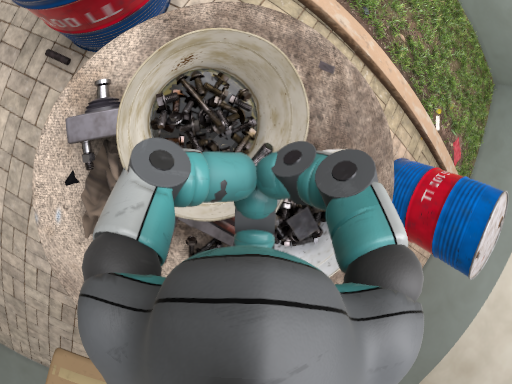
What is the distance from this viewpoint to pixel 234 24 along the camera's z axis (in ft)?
0.768

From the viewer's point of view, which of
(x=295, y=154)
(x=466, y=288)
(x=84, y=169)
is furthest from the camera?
(x=466, y=288)

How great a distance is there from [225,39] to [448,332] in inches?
120.67

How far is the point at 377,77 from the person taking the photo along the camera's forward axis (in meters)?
1.327

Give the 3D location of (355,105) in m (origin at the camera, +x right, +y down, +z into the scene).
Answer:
(0.149, -0.129, 0.318)

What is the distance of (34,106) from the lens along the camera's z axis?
0.767 metres

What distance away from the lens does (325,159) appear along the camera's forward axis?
0.088 meters

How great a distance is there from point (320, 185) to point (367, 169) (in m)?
0.018

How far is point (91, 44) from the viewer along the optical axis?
701 millimetres

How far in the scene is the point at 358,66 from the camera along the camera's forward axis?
1258 millimetres

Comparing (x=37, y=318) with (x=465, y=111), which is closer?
(x=37, y=318)

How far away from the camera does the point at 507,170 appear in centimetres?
166.7

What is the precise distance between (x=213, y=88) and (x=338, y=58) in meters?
0.191

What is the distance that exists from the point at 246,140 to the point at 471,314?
2940 millimetres

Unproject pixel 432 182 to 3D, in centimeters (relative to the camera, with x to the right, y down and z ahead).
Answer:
(110.2, -5.9, 120.0)

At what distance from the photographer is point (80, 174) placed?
229 mm

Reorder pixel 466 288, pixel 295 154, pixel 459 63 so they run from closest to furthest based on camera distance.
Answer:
pixel 295 154 < pixel 459 63 < pixel 466 288

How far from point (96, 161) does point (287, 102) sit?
218mm

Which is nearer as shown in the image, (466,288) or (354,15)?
(354,15)

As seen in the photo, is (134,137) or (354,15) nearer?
(134,137)

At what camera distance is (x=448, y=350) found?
5.037ft

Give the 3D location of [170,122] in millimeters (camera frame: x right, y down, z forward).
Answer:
(-85, -69, 220)

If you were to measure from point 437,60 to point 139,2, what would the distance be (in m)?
2.241
